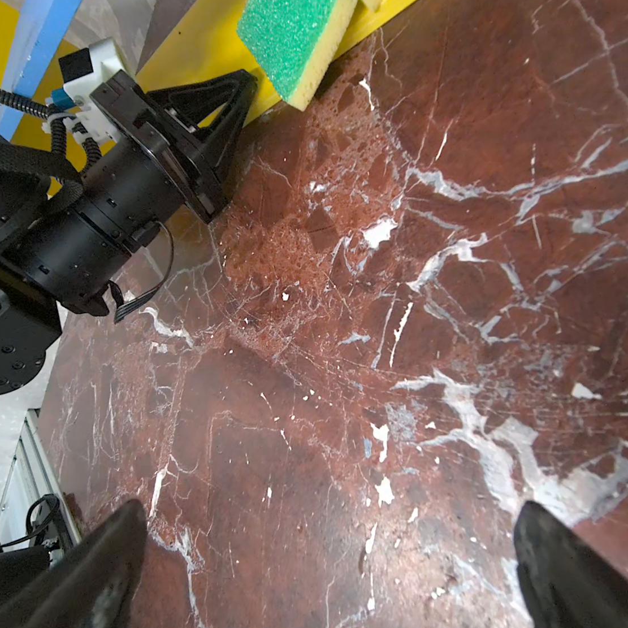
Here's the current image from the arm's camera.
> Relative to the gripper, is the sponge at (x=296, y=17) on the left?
Yes.
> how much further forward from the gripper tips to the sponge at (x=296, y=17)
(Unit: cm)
23.5
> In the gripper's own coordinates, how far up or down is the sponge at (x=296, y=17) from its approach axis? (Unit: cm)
12.9 up
